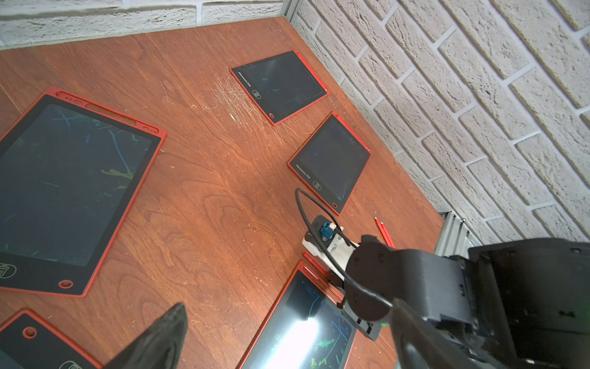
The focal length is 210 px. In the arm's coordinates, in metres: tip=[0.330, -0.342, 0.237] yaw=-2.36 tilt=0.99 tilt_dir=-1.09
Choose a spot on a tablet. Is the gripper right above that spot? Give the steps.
Tablet: pixel (78, 152)
Spot straight below the gripper: (222, 301)
Offset right in the picture: about -0.201 m
Offset up in the picture: about 0.159 m
Picture right, in the arm's axes = (cos(yaw), sin(yaw)) = (cos(-2.36), sin(-2.36)) = (-0.710, -0.704)
Picture up, in the arm's axes = (-sin(yaw), cos(yaw)) = (0.704, -0.710)
Move = offset right * picture right + offset up * picture up = -0.201 * (-0.710, -0.704) + 0.159 * (0.704, -0.710) = (0.255, 0.029) m
New position = tip + move = (0.330, -0.342) + (0.255, 0.029) = (0.585, -0.313) m
Distance to move = sqrt(0.255^2 + 0.029^2) = 0.257 m
Lined up (within 0.02 m)? 0.257 >= 0.02, so no
